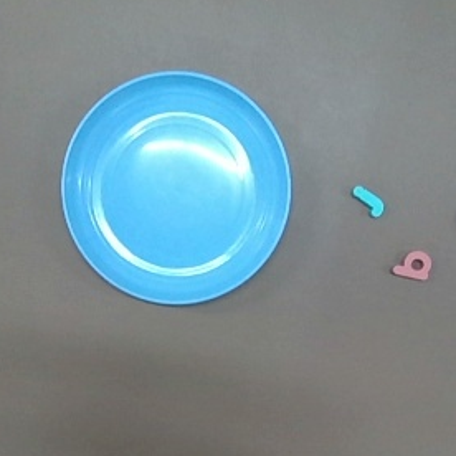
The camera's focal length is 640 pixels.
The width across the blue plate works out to 0.197 m.
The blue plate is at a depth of 0.566 m.
